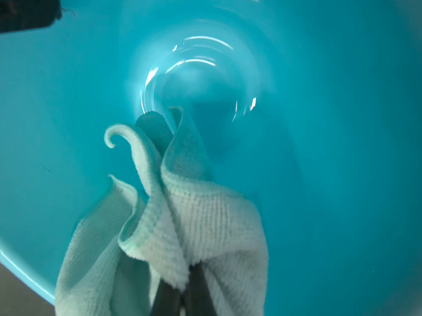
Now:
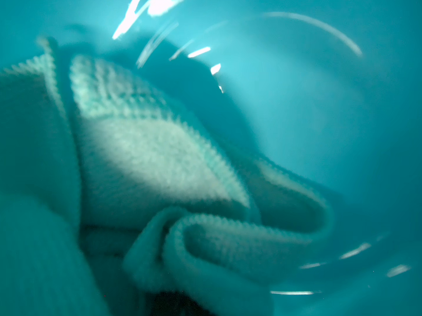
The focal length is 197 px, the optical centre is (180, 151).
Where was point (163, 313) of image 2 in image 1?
on the gripper
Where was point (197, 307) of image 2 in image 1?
on the gripper
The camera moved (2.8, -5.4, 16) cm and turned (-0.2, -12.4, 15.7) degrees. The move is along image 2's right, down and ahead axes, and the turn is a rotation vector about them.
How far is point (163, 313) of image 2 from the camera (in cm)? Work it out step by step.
Match in image 1: it moves with the camera, so can't triangulate
Depth by eye ~ 6.1 cm
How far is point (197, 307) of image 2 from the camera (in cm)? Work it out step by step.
Match in image 1: it moves with the camera, so can't triangulate
Depth by eye ~ 6.4 cm
